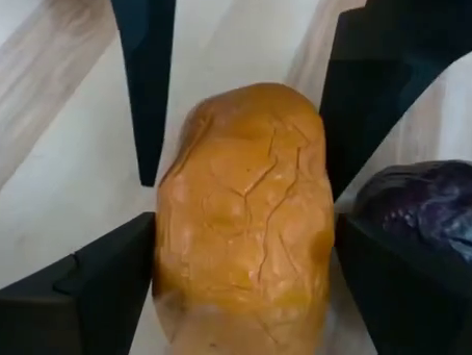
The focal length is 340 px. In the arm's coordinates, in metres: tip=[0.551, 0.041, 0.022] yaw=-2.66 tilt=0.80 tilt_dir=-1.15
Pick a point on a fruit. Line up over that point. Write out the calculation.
Fruit: at (241, 209)
Spot straight below the gripper: (248, 227)
Error right in the image ≈ -0.006 m
Error up in the image ≈ -0.003 m
Image right, in the arm's axes = (cos(yaw), sin(yaw)) = (cos(-2.66), sin(-2.66)) = (-0.886, -0.463)
Image up, in the arm's axes = (-sin(yaw), cos(yaw)) = (0.463, -0.886)
Move = error right × image right + error up × image up = -0.006 × (-0.886, -0.463) + (-0.003) × (0.463, -0.886) = (0.004, 0.005) m
Target = tip + move = (0.551, 0.041) + (0.004, 0.005) = (0.555, 0.046) m
Distance to move = √(0.004² + 0.005²) = 0.006 m
Lined up to begin with (within 0.02 m)? 0.006 < 0.02, so yes
